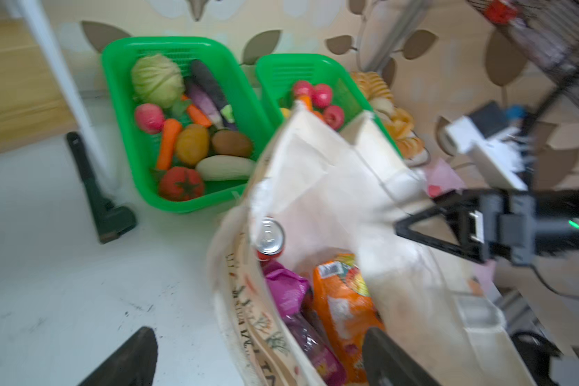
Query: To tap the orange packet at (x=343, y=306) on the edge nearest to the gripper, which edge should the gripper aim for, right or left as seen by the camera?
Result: Left.
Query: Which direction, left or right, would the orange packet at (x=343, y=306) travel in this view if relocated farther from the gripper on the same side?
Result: Right.
